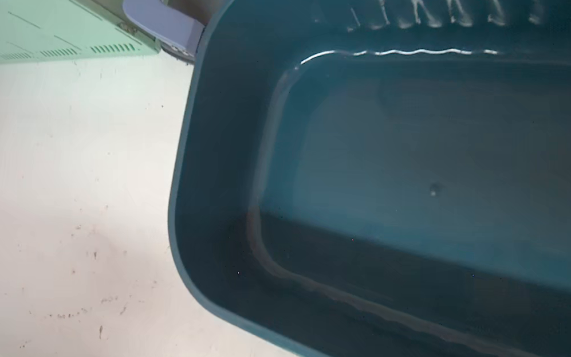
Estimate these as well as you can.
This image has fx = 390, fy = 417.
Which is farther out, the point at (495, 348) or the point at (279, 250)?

The point at (279, 250)

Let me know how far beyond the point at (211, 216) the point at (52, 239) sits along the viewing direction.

Around 14.6 centimetres

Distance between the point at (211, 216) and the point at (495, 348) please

Around 16.3 centimetres

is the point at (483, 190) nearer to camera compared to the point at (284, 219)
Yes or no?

Yes

